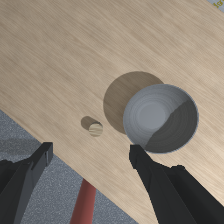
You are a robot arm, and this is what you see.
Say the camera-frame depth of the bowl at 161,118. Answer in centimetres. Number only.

41.8

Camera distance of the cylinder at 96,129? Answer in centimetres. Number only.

38.6

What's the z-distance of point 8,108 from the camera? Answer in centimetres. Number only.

39.8

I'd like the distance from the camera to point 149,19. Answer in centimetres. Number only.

39.1

